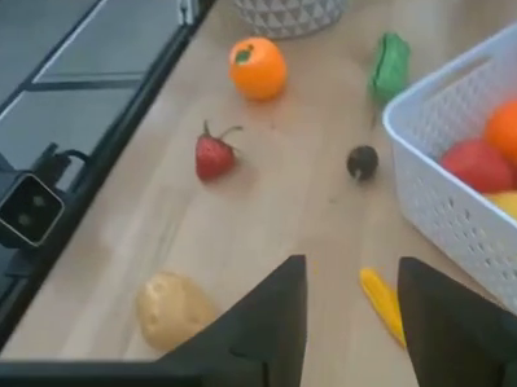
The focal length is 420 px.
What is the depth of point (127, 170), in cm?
38.2
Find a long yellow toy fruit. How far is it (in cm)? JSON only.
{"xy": [384, 298], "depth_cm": 26.1}
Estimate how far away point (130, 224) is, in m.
0.339
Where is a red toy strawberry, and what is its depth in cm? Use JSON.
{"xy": [213, 152], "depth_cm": 33.6}
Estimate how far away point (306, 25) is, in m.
0.458
